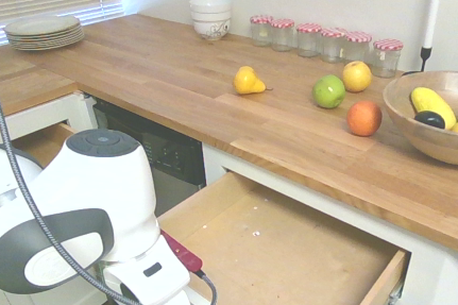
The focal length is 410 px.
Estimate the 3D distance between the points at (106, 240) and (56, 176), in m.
0.077
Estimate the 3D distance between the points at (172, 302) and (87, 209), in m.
0.151
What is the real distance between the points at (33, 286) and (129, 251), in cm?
10.1
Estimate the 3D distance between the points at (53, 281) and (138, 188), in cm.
11.4
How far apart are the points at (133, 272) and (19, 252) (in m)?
0.130
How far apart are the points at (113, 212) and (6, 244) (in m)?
0.095
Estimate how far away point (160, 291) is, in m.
0.449
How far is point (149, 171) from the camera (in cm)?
43.9
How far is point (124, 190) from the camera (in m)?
0.412
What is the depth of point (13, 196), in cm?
37.9
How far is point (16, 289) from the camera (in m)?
0.370
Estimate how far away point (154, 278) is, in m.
0.456
